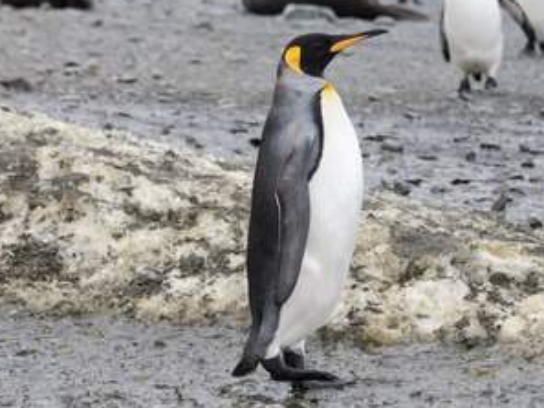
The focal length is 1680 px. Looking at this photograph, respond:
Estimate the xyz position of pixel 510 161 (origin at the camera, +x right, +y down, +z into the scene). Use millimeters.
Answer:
(1074, -190, 7546)

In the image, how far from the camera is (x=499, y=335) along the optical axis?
4519mm

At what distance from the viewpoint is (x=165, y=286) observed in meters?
4.85

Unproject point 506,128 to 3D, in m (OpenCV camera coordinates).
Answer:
(1.19, -0.38, 8.48)

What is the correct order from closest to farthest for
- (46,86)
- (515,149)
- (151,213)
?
(151,213) < (515,149) < (46,86)

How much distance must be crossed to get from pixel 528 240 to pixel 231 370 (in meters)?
1.14

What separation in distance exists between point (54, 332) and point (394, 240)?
3.31ft

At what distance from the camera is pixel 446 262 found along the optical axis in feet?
15.6

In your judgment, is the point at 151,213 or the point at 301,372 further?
the point at 151,213

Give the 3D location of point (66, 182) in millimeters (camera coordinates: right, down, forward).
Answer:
(-628, -68, 5179)

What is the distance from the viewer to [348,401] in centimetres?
408

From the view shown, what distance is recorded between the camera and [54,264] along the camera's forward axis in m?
4.98

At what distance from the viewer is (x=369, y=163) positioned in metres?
7.37

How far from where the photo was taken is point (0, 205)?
513 centimetres

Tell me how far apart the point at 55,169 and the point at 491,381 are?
5.50 ft

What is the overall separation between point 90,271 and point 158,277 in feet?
0.68

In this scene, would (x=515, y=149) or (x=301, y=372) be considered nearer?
(x=301, y=372)

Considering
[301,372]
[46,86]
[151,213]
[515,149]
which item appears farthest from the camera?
[46,86]

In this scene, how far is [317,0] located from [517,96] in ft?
13.8

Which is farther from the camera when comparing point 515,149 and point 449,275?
point 515,149

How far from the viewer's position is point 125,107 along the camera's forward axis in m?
8.82

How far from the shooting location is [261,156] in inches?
162

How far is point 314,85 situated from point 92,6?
32.2 feet
